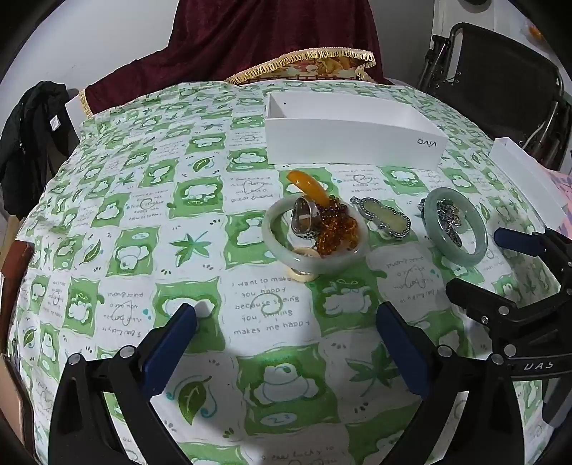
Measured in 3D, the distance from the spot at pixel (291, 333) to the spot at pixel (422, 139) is 20.5 centimetres.
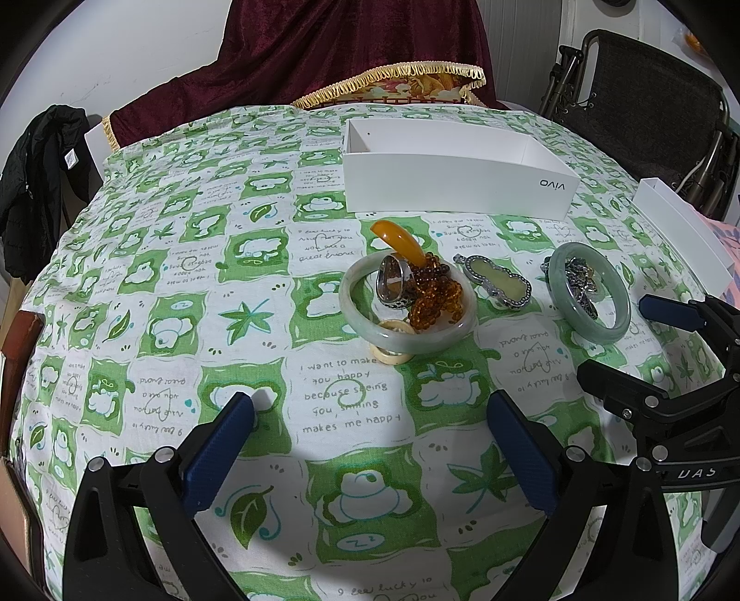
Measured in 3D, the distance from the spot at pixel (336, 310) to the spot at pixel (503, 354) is 8.6 centimetres.
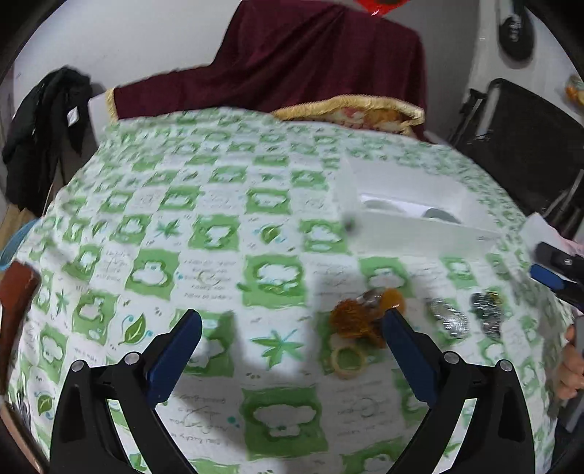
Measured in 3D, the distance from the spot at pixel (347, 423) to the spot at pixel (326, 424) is 1.2 centimetres.
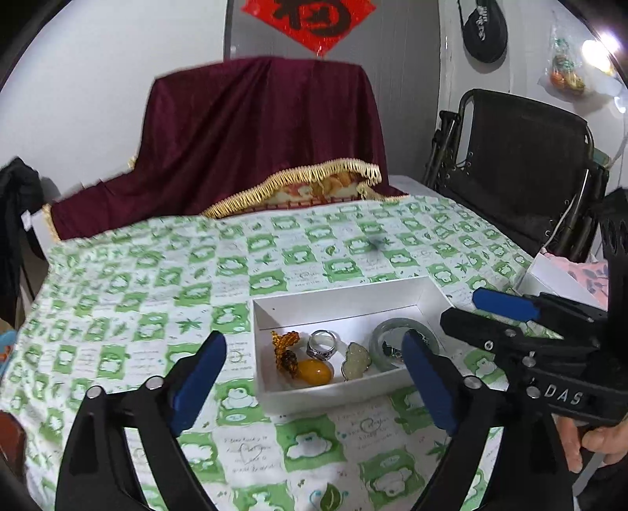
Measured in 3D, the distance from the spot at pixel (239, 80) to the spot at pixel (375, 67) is 57.1 centimetres.
